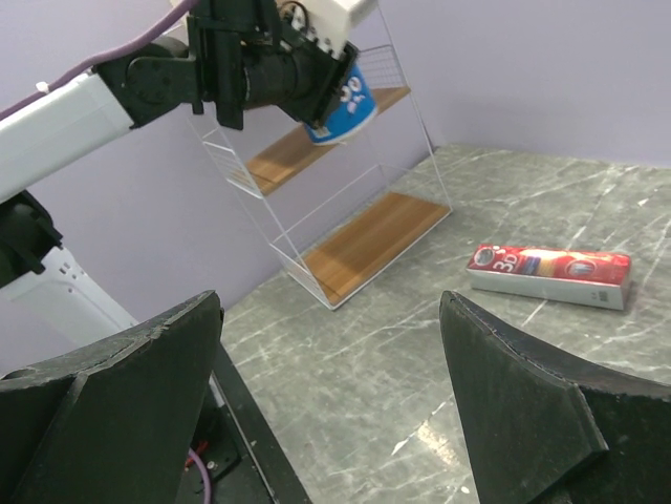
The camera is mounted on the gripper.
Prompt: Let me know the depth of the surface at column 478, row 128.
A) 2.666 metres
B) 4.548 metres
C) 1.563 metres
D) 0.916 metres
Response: D

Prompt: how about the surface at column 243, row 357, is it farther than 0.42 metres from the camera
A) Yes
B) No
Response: A

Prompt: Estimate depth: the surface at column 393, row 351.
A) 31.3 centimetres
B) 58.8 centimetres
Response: B

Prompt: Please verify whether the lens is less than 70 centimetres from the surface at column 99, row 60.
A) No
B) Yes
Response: B

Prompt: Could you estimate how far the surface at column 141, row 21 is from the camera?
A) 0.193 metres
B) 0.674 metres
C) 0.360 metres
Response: B

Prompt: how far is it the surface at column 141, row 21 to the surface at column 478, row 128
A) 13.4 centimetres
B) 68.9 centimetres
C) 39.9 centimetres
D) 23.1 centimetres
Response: B

